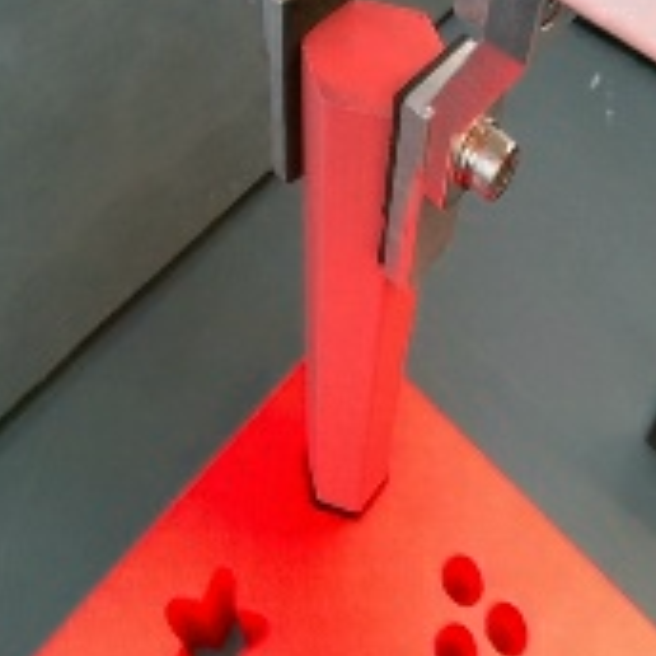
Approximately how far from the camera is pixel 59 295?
0.320m

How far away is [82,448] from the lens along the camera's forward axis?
306mm

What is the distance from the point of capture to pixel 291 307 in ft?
1.146

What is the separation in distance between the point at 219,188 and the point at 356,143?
260mm

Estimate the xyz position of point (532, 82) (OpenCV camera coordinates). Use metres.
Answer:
(0.153, -0.139, 0.447)

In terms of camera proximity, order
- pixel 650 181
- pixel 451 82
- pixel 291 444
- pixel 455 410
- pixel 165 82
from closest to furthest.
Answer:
1. pixel 451 82
2. pixel 291 444
3. pixel 455 410
4. pixel 165 82
5. pixel 650 181

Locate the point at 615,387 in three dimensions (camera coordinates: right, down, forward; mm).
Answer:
(157, 24, 326)

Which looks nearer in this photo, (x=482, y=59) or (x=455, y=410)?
(x=482, y=59)

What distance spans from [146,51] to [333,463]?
0.758ft

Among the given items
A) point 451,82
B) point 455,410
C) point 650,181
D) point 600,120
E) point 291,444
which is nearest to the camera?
point 451,82

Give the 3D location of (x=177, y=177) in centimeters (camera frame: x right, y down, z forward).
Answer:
(-9.1, -6.8, 35.7)

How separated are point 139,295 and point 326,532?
6.94 inches

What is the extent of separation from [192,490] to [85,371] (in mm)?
119

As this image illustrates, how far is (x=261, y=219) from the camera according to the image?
0.380m

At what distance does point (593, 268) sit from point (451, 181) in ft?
0.924

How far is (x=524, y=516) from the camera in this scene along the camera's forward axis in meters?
0.239

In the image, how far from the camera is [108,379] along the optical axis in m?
0.325

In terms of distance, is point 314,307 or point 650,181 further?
point 650,181

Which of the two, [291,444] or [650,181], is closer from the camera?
[291,444]

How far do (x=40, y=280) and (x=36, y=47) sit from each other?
0.303 ft

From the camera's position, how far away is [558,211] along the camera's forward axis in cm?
38.6

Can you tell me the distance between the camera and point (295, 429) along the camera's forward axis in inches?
10.14

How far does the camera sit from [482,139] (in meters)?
0.114
